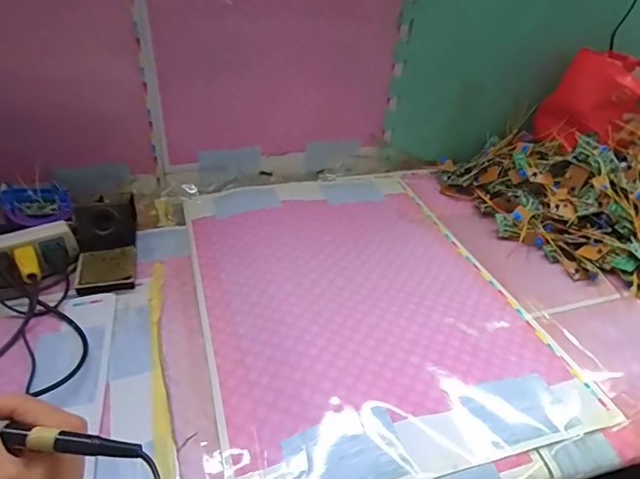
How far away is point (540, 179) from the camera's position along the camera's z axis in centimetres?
76.1

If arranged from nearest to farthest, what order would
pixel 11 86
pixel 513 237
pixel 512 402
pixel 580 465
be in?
pixel 580 465
pixel 512 402
pixel 11 86
pixel 513 237

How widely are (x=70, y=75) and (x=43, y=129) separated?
0.14m

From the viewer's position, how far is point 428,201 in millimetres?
828

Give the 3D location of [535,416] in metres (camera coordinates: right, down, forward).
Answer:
(0.219, 0.180, 0.463)

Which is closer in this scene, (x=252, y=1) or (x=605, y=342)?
(x=605, y=342)

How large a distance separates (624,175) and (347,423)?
61.4 cm

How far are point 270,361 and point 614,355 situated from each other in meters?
0.41

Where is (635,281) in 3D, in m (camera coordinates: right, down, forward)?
(0.447, 0.060, 0.645)

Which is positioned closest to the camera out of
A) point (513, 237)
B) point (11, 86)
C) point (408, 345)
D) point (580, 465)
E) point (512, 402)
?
point (580, 465)

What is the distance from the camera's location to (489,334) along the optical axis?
0.56 m

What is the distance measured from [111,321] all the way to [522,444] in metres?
0.47

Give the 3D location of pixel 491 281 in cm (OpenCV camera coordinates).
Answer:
(24.3, 5.9, 64.6)

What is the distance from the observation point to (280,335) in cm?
52.5

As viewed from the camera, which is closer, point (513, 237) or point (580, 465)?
point (580, 465)

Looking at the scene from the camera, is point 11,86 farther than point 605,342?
Yes

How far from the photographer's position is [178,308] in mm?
574

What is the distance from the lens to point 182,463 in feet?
1.36

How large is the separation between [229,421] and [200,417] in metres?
0.03

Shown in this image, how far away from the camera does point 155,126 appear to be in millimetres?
704

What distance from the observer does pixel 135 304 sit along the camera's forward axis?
572 millimetres

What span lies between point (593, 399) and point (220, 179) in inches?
24.26

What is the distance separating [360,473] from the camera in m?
0.40
